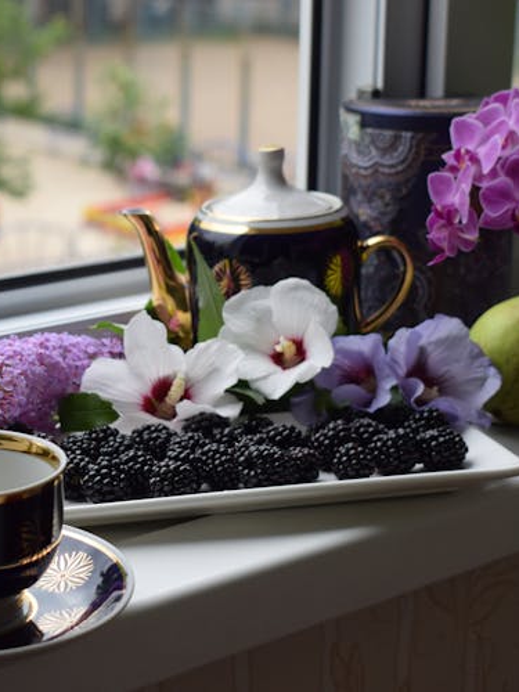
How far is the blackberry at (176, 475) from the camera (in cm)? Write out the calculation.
Edges: (149, 482), (203, 482)
Real size ≈ 2.9 cm
Apparent size = 203 − 149 = 54 px
Focal length ≈ 1200 px
Depth = focal length × real size ÷ apparent size = 1200 × 2.9 ÷ 54 = 64.4 cm
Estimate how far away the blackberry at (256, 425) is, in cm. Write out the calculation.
Edges: (234, 430), (271, 419)
Real size ≈ 2.3 cm
Apparent size = √((271 − 234)² + (430 − 419)²) = 39 px
Depth = focal length × real size ÷ apparent size = 1200 × 2.3 ÷ 39 = 70.8 cm
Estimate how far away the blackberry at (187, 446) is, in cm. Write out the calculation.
Edges: (169, 444), (208, 444)
Real size ≈ 2.2 cm
Apparent size = 208 − 169 = 39 px
Depth = focal length × real size ÷ apparent size = 1200 × 2.2 ÷ 39 = 67.7 cm
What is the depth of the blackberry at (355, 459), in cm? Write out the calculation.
Edges: (332, 463), (373, 463)
Real size ≈ 2.4 cm
Apparent size = 373 − 332 = 41 px
Depth = focal length × real size ÷ apparent size = 1200 × 2.4 ÷ 41 = 70.2 cm
